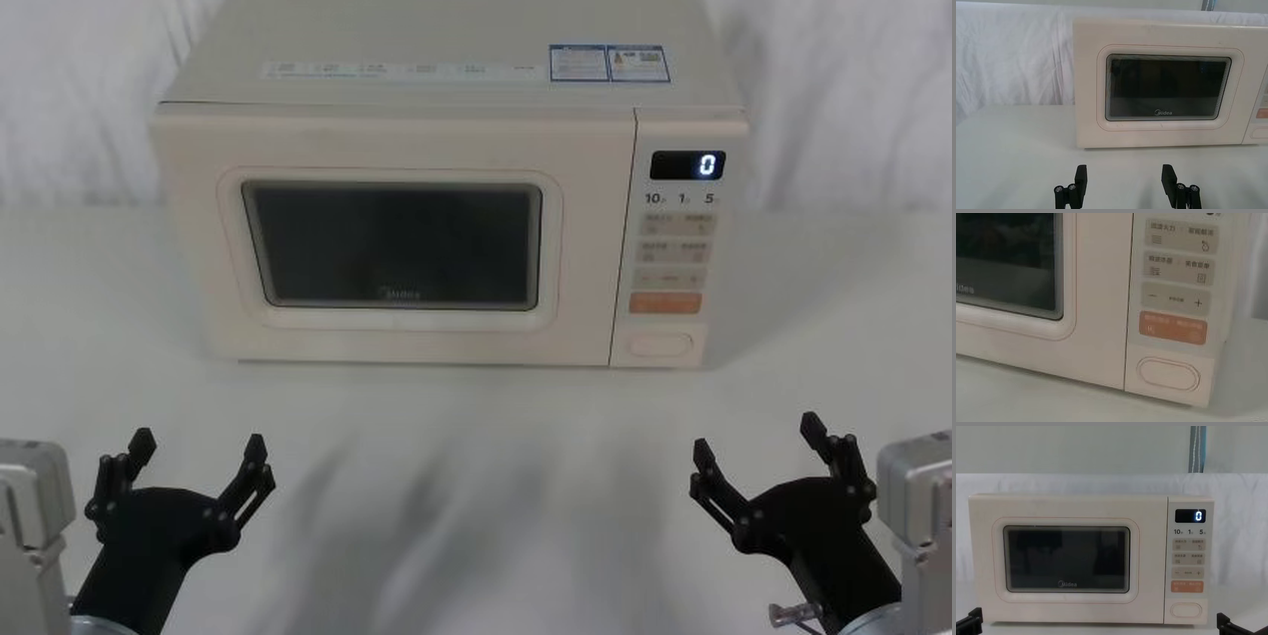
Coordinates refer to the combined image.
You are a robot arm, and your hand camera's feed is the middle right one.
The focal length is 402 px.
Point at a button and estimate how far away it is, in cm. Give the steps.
Pixel: (1169, 371)
Edges: (1137, 368), (1199, 379)
Span in pixels = sqrt((1199 - 1137)**2 + (379 - 368)**2) = 63 px
True span ~ 5.8 cm
Distance from the camera = focal length * true span / span in pixels = 402 * 5.8 / 63 = 37.0 cm
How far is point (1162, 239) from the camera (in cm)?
32.1
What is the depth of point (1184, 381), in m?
0.364
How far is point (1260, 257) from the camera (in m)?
0.652
